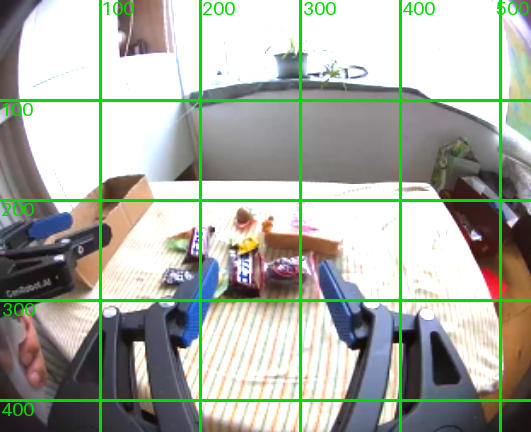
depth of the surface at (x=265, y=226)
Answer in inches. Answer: 10.4 inches
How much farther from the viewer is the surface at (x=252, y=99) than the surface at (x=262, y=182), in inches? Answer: 10.4 inches
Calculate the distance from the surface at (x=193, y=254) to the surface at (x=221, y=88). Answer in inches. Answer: 26.8 inches
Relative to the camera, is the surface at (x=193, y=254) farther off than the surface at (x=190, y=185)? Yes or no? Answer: no
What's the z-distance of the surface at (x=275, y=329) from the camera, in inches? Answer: 7.2 inches
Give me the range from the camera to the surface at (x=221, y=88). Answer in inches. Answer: 26.6 inches
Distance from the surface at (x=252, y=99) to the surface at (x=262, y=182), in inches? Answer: 17.5 inches
